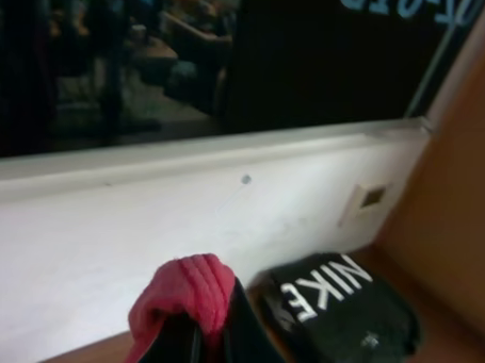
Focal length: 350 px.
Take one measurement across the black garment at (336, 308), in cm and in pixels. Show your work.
True size ≈ 32.2 cm
Edges: (263, 308), (409, 308)
Apparent size = 409 − 263 = 146 px
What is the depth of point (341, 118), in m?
0.72
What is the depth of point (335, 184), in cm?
75.4
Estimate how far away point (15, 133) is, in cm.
43.1
